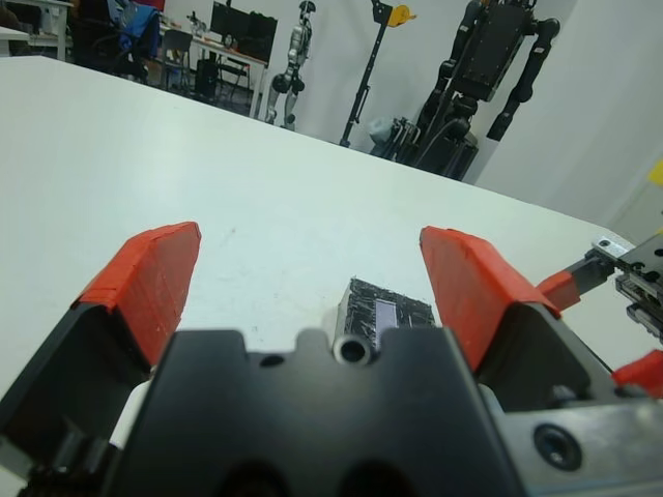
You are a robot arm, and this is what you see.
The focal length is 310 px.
A string stretched from the surface at (506, 60) to the lid at (384, 309) would measure 2.122 metres.
In this image, the depth of the surface at (548, 126) is roughly 2.514 metres.
From the lens, the lid at (384, 309) is about 0.187 metres away.
The depth of the surface at (148, 311) is 0.086 metres.
The surface at (54, 203) is at a depth of 0.225 metres.
